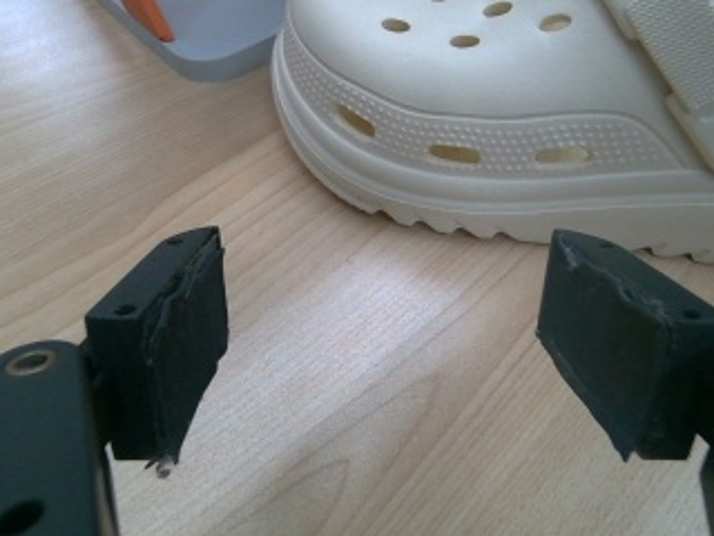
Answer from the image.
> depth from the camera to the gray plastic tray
I'd estimate 253 mm.
